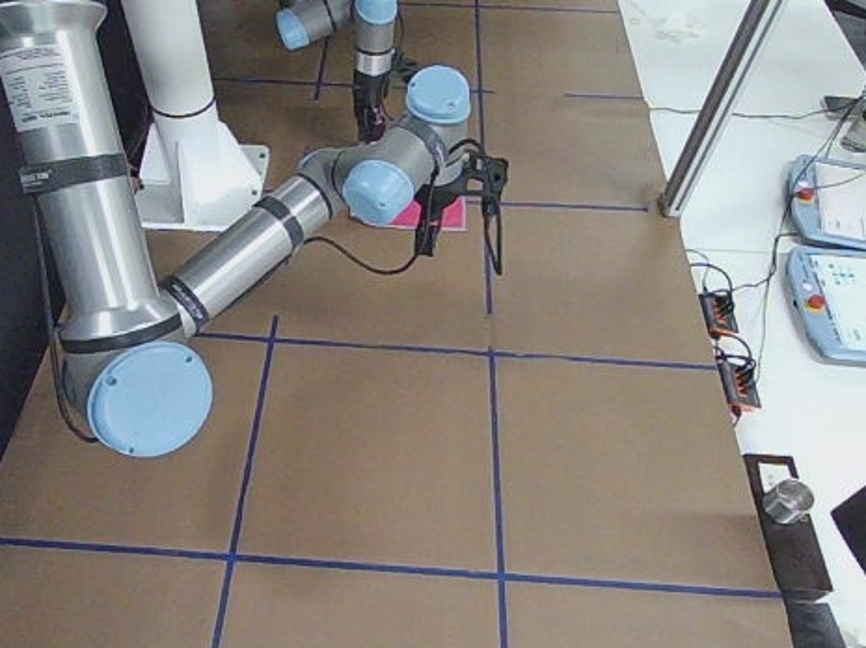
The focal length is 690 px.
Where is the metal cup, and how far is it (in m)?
(790, 499), 1.096 m
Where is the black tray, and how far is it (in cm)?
(794, 557), 106.1 cm
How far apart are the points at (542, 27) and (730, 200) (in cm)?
69.5
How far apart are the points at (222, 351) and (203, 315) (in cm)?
41.8
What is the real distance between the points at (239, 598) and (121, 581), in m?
0.175
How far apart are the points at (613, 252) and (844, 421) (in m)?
0.523
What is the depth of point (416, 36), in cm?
185.0
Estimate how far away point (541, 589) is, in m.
1.000
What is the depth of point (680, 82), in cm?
189.7
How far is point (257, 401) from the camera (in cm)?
118.3
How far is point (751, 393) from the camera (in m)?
1.276
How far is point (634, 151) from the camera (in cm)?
156.9
